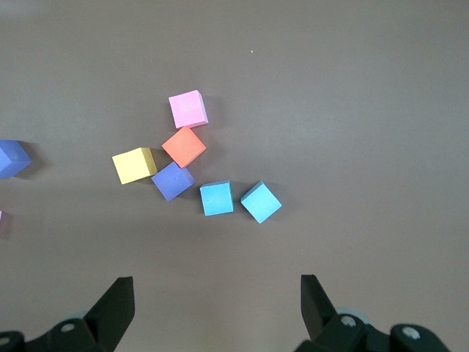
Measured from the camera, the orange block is 57.1cm away.
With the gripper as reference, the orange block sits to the left.
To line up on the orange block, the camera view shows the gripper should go up.
